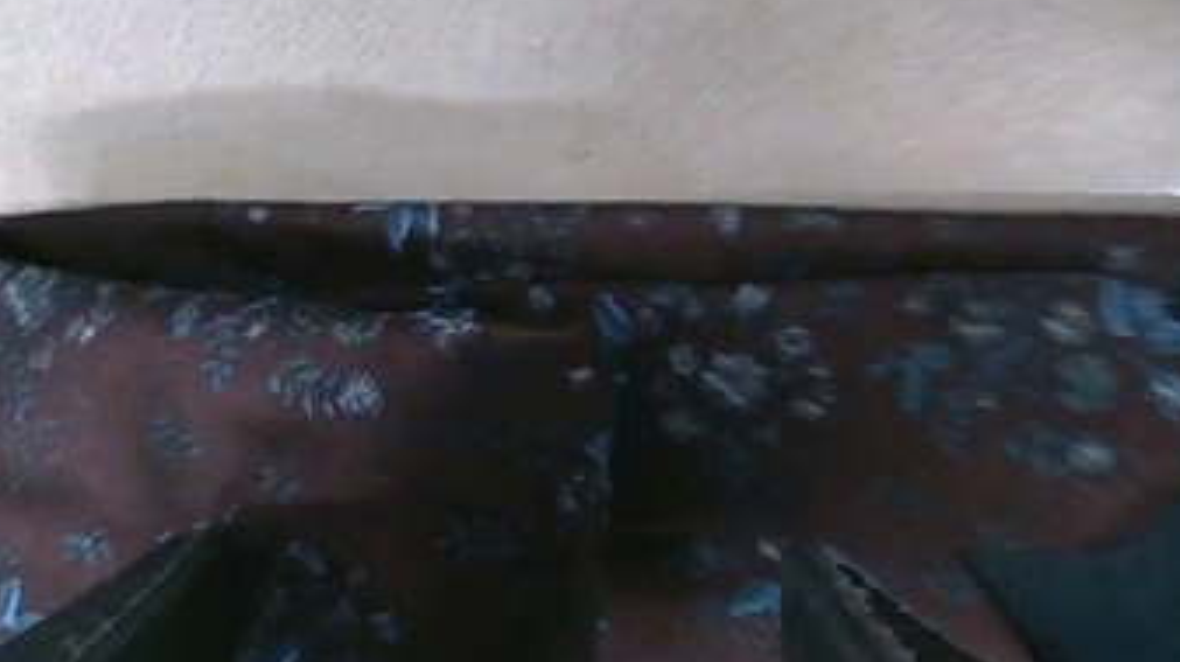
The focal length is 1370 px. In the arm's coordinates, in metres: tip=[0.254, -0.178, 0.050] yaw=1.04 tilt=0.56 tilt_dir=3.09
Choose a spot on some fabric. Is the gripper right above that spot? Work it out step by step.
Fabric: pixel (523, 443)
Spot straight below the gripper: (504, 573)
Error right in the picture ~ 0.002 m
Error up in the picture ~ 0.014 m
Picture right, in the arm's axes = (cos(yaw), sin(yaw)) = (cos(1.04), sin(1.04)) = (0.506, 0.862)
Picture up, in the arm's axes = (-sin(yaw), cos(yaw)) = (-0.862, 0.506)
Move = error right * picture right + error up * picture up = 0.002 * (0.506, 0.862) + 0.014 * (-0.862, 0.506) = (-0.011, 0.009) m
Goal = tip + move = (0.254, -0.178) + (-0.011, 0.009) = (0.243, -0.169) m
Length of the move = sqrt((-0.011)**2 + 0.009**2) = 0.014 m
Lined up (within 0.02 m)? 0.014 < 0.02, so yes
